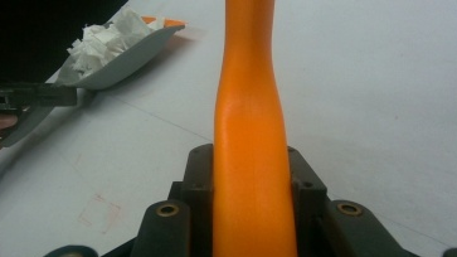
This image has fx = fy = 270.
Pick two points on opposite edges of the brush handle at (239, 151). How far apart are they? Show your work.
Actual size ~ 2.3 cm
Edge pixels: (213, 151), (287, 151)
Apparent size = 287 - 213 = 74 px
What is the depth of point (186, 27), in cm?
35.6
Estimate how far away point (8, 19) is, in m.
0.47
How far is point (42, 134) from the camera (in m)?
0.37
